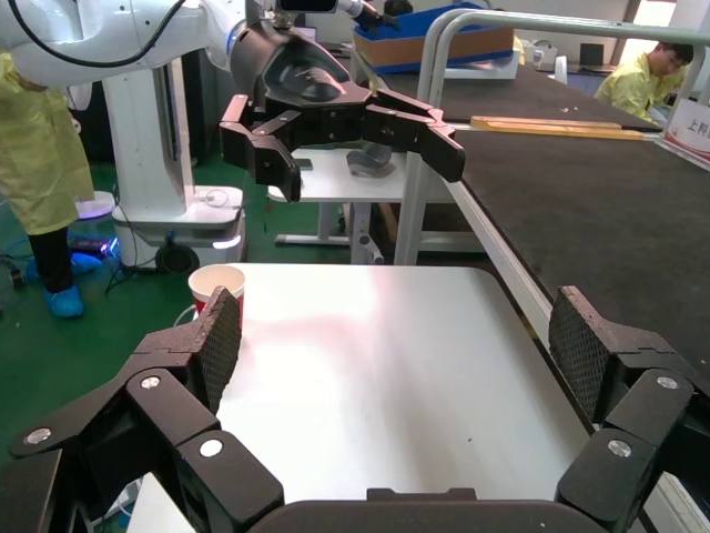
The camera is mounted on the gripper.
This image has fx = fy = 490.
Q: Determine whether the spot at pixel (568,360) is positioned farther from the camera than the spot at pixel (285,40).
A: no
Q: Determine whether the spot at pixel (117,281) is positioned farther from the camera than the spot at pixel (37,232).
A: yes
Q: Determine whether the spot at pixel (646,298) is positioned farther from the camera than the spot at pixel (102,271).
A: no
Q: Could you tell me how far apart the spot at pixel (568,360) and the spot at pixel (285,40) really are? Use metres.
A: That's roughly 0.33 meters.
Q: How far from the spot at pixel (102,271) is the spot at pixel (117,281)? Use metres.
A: 0.14 meters or so.
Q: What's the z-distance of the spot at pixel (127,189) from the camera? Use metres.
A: Estimated at 2.25 meters.
